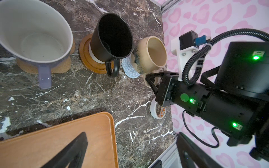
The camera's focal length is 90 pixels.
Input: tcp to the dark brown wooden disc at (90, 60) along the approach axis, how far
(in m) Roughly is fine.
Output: 0.20 m.
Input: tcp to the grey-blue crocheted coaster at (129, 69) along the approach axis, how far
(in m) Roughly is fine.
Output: 0.27 m.
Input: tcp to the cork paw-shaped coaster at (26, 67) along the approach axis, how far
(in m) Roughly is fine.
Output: 0.12 m.
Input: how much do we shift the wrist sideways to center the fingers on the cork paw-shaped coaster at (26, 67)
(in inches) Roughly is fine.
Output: 8 in left.
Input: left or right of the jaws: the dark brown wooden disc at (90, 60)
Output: Left.
